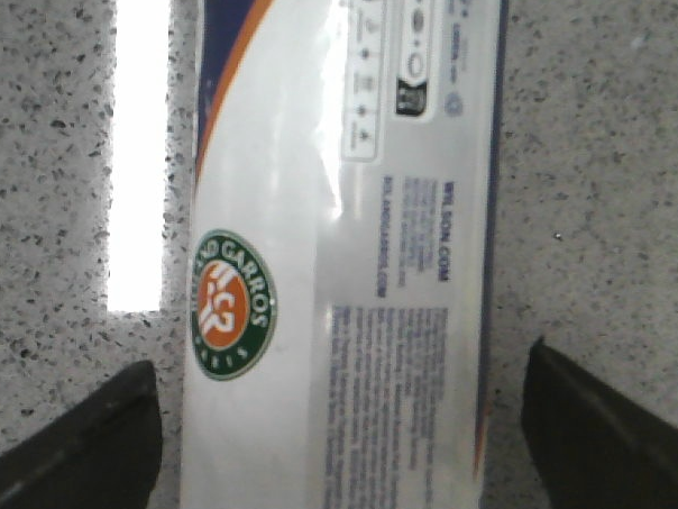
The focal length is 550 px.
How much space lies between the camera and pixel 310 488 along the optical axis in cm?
10.3

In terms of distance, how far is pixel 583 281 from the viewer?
7.48 inches

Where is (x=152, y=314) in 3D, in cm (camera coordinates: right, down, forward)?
(-5.7, 1.8, 16.8)

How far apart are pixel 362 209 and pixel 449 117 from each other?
2.5cm

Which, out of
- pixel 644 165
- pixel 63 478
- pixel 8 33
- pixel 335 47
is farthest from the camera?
pixel 644 165

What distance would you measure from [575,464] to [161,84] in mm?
145

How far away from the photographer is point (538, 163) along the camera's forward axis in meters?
0.186

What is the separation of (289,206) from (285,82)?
0.074 ft

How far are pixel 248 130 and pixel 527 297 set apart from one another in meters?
0.121

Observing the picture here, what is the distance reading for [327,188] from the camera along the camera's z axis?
0.100 metres

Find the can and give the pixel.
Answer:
(336, 210)

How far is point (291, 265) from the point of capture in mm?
102

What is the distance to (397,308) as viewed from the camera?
10.4 cm

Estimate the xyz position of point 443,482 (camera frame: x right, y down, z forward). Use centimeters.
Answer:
(2.1, 4.5, 11.1)

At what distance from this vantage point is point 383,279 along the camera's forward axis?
10.3cm

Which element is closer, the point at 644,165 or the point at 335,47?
the point at 335,47

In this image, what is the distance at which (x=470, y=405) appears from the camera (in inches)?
4.45

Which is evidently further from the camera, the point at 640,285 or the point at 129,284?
the point at 640,285
